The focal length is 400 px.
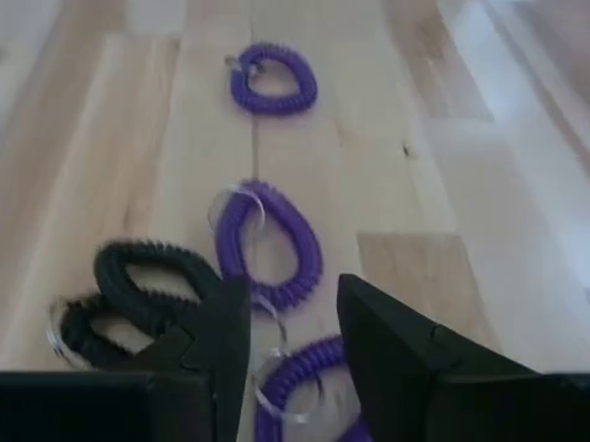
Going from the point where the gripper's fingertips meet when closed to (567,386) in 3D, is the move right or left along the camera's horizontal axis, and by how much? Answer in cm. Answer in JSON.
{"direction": "right", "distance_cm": 2.5}

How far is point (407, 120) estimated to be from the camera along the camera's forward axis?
219mm

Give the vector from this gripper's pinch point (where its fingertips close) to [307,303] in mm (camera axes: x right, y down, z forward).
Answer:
(4, 11, 40)

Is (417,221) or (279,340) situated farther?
(417,221)

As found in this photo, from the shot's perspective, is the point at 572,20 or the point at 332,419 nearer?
the point at 332,419

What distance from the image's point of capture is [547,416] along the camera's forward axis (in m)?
0.04

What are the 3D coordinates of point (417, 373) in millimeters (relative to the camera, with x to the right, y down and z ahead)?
(20, 25, 66)

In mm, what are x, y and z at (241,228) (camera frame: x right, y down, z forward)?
(-22, 3, 160)

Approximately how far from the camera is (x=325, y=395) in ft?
0.43

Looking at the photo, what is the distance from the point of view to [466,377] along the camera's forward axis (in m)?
0.06

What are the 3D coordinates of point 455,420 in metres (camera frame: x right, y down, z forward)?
(0.022, 0.027, 0.056)

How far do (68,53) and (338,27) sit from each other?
169 millimetres

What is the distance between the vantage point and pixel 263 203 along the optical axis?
0.17m

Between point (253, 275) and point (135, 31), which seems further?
point (135, 31)

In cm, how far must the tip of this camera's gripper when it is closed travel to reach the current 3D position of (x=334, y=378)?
4.3

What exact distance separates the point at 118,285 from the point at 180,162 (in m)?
0.07

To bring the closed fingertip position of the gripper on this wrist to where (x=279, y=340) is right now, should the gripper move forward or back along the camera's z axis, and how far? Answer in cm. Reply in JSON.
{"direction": "forward", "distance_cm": 3.0}

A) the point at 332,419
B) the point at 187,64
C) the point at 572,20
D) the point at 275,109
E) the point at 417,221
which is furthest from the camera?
the point at 572,20

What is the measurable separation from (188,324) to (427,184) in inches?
5.92

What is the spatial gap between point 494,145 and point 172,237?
0.17m

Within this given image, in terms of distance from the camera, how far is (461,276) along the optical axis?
166 mm

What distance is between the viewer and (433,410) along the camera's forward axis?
0.202ft

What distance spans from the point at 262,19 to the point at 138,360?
25.5 centimetres

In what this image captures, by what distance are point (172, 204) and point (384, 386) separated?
12.1 centimetres

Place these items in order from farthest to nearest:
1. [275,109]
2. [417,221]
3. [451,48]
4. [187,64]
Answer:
[451,48]
[187,64]
[275,109]
[417,221]

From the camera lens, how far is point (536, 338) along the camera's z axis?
155 millimetres

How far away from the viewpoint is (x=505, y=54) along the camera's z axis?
268 millimetres
